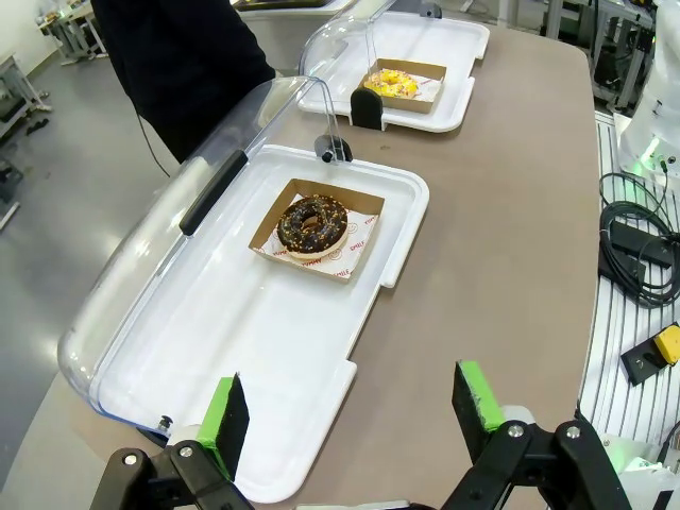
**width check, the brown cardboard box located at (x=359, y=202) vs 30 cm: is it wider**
no

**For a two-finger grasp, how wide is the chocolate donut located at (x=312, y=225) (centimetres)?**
9.1

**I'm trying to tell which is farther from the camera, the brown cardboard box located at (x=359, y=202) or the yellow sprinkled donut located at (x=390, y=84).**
yellow sprinkled donut

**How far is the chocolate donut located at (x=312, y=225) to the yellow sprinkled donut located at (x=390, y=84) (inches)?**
13.4

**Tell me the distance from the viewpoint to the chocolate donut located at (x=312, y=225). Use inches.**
19.5

